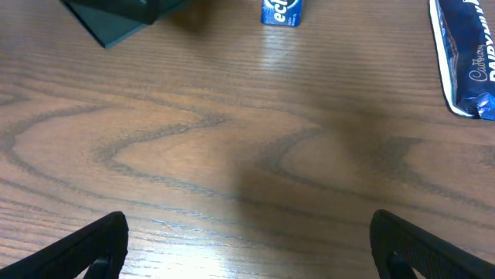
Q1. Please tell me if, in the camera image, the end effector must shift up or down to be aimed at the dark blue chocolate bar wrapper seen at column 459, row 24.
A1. Up.

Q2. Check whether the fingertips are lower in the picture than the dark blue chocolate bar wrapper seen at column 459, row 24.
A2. Yes.

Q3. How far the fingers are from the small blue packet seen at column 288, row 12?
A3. 207 millimeters.

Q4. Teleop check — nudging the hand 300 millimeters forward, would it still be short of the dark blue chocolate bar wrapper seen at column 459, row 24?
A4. No.

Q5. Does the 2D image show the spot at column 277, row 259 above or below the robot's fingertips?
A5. Below.

